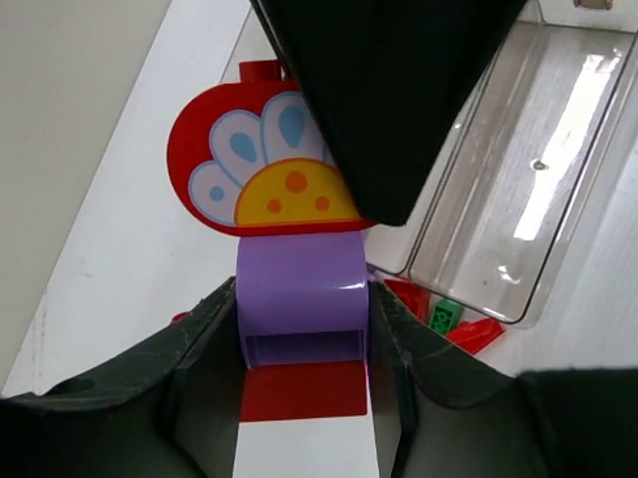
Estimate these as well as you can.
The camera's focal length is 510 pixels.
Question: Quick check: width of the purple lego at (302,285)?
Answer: approx. 0.031 m

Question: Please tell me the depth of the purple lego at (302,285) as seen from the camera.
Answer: approx. 0.124 m

